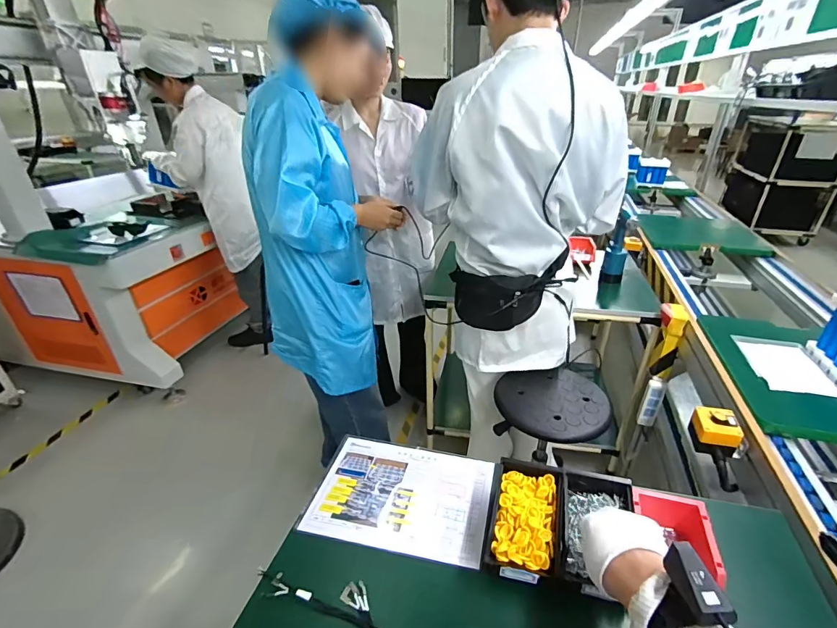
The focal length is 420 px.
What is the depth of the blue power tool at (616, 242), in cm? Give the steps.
Edge pixels: (624, 210), (608, 284)
Physical size across the view ≈ 27.6 cm
Size in pixels = √((624 − 608)² + (284 − 210)²) = 76 px
Depth = focal length × physical size ÷ size in pixels = 420 × 27.6 ÷ 76 = 152.5 cm
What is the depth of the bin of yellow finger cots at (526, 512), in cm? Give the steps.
Edge pixels: (521, 463), (522, 571)
Physical size across the view ≈ 16.9 cm
Size in pixels = √((522 − 521)² + (571 − 463)²) = 108 px
Depth = focal length × physical size ÷ size in pixels = 420 × 16.9 ÷ 108 = 65.7 cm
